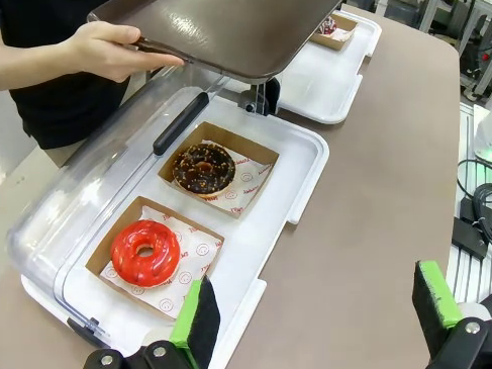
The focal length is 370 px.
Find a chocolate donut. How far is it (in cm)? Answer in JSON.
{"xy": [202, 168], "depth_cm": 53.3}
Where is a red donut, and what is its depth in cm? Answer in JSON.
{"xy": [144, 251], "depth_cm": 44.6}
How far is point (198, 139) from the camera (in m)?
0.581
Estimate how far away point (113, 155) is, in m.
0.342
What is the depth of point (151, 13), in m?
0.484
